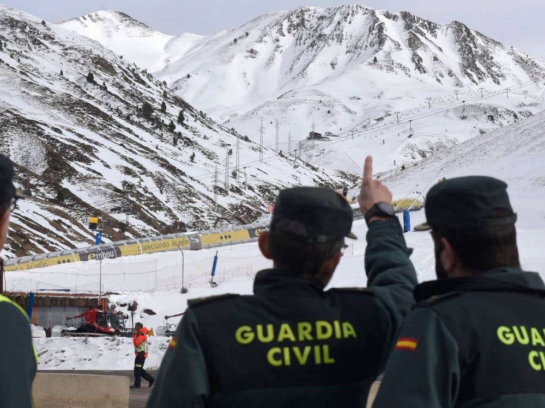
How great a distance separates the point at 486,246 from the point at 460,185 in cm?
27

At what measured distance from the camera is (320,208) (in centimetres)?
332

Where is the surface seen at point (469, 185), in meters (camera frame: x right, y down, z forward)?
(0.81, -0.08, 3.04)

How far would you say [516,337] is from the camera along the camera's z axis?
2772 mm

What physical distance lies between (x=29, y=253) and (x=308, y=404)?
5201 cm

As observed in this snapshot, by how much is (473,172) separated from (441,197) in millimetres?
67727

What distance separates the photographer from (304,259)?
328 cm

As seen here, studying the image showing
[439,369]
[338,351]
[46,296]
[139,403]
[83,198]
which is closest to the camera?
[439,369]

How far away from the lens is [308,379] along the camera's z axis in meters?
3.07

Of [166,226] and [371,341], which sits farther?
[166,226]

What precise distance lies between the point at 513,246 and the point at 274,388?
1.14m

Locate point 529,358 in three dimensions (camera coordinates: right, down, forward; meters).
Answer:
(0.96, 0.58, 2.75)

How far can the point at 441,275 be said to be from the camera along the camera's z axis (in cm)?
315

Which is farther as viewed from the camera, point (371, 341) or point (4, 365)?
point (371, 341)

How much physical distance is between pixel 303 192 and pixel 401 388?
1069 millimetres

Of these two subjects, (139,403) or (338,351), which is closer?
(338,351)

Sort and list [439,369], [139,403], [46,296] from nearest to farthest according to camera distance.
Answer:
[439,369]
[139,403]
[46,296]

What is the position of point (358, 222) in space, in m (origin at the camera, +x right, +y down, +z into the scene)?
(6.21, 1.35, 53.37)

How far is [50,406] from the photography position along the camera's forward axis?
11405 mm

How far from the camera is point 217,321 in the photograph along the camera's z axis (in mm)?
2998

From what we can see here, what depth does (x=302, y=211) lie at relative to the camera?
3.31 meters

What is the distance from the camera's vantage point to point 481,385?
2695 millimetres

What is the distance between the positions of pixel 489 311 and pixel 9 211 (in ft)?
6.56
